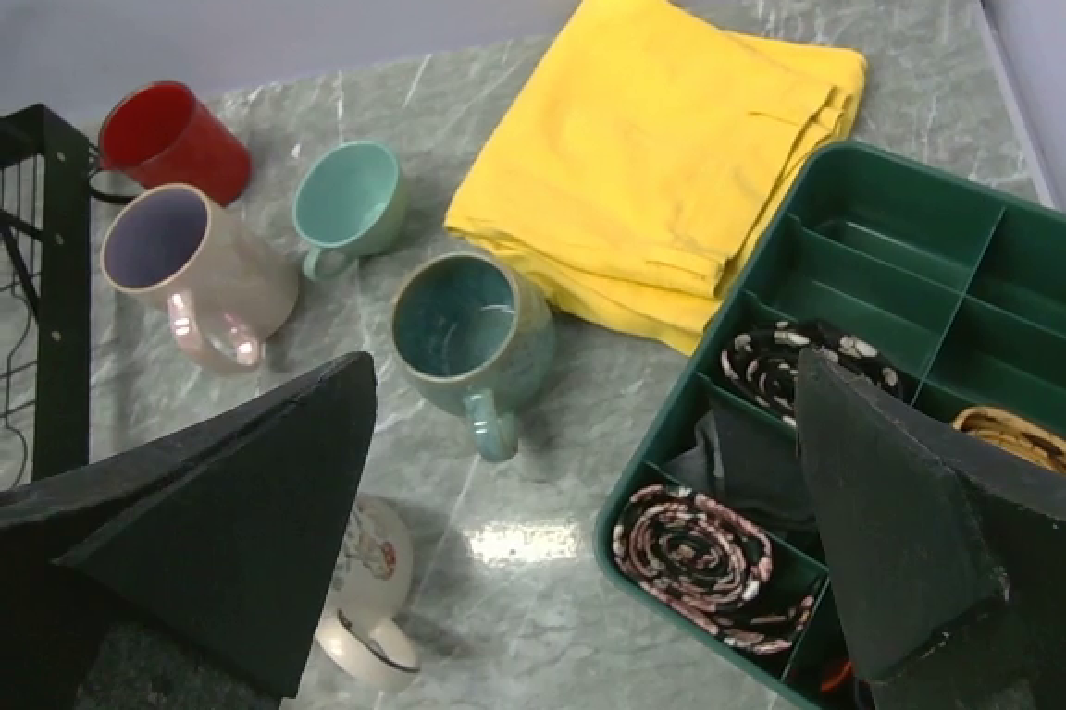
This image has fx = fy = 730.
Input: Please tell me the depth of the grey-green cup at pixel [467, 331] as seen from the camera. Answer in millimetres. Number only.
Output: 536
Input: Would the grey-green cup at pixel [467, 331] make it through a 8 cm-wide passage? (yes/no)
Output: No.
